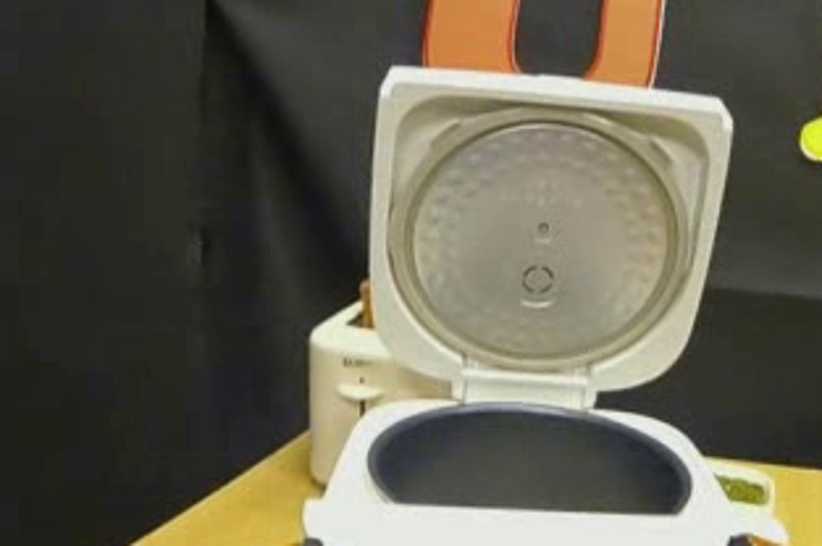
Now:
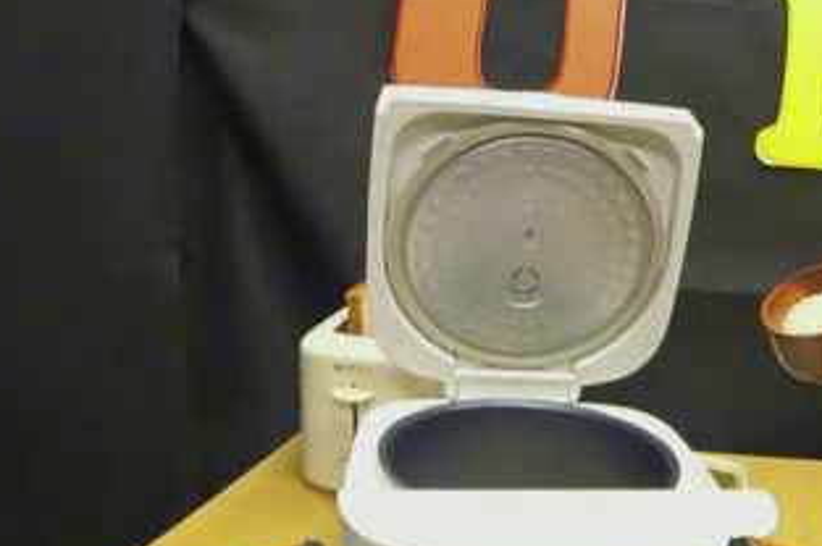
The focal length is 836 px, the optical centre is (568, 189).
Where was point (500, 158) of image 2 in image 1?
[513, 147]
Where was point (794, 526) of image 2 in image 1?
[815, 538]
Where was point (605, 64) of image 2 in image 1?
[644, 51]
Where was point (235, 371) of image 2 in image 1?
[257, 359]
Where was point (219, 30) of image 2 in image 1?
[247, 12]
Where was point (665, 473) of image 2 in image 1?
[675, 483]
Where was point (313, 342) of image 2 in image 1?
[323, 335]
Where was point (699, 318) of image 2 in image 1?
[730, 321]
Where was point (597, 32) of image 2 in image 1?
[636, 18]
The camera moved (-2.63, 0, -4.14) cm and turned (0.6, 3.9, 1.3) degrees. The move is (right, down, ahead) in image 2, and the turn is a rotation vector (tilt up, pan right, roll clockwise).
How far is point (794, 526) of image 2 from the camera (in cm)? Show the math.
Same point in image 1: (815, 538)
Lens distortion: too large to triangulate
Depth by eye ≈ 68.3 cm
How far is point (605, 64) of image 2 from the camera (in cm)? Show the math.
Same point in image 1: (644, 51)
Lens distortion: too large to triangulate
Depth by eye ≈ 101.1 cm
